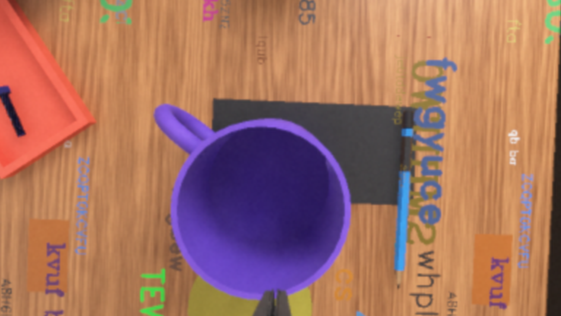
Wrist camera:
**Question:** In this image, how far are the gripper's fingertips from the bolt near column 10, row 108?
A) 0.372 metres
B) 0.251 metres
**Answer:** B)

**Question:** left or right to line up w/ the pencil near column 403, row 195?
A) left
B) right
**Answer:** B)

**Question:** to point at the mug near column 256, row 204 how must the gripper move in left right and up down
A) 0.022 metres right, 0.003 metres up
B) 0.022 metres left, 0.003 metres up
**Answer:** B)

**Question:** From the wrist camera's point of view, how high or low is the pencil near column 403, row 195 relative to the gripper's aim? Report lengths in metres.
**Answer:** 0.009 metres up

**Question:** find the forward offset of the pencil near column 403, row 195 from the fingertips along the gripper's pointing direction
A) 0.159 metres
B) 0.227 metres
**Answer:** A)

